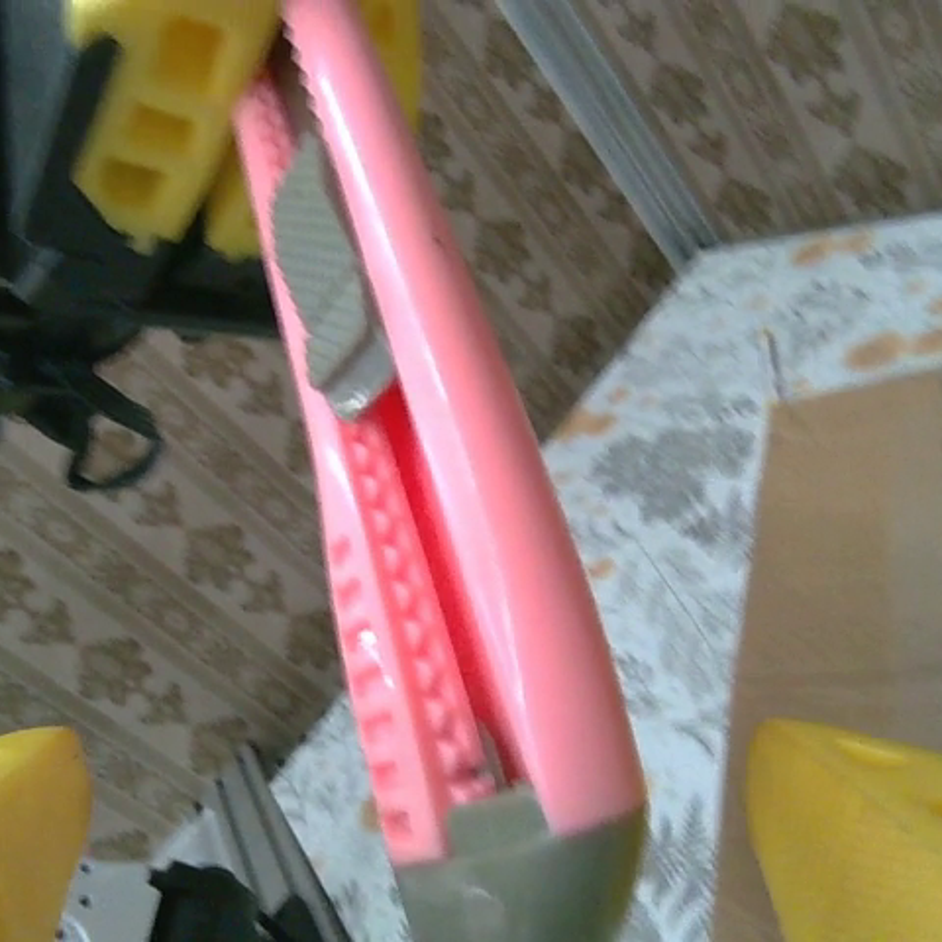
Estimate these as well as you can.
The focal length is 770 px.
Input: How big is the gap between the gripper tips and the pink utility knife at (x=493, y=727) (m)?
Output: 0.020 m, roughly.
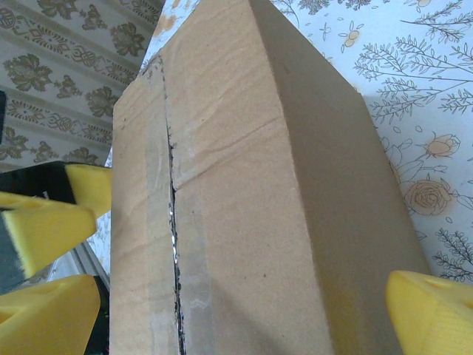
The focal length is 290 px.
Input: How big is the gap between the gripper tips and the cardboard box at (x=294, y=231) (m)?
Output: 0.025 m, roughly.
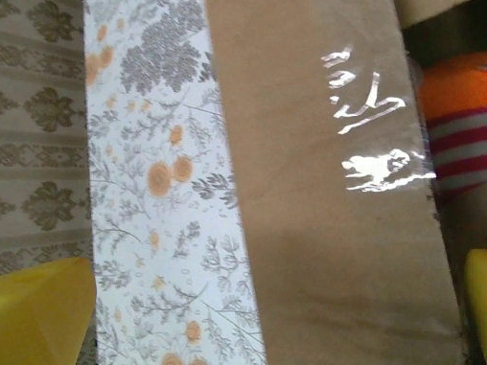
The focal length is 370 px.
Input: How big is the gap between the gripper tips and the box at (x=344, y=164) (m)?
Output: 0.034 m, roughly.
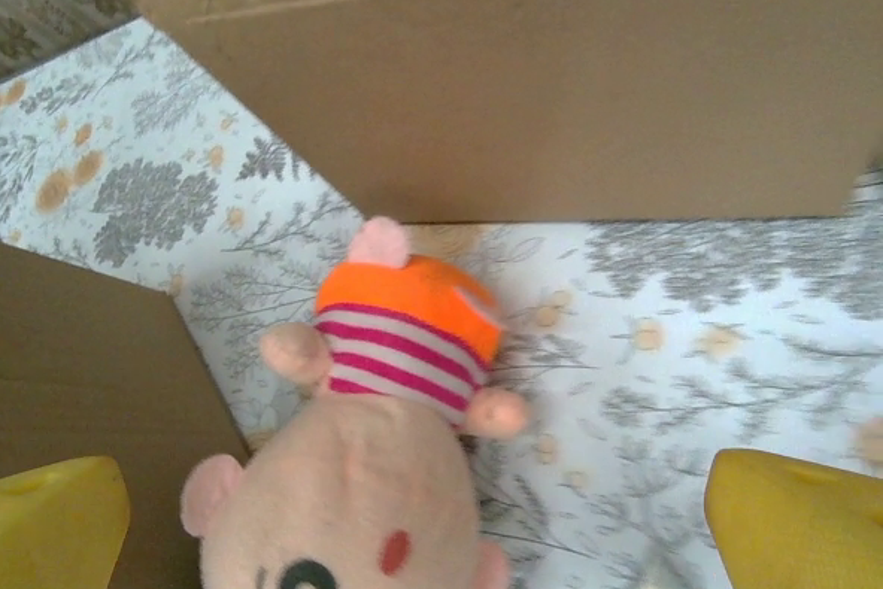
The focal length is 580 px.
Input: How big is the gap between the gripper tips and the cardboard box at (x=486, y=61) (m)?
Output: 0.135 m, roughly.
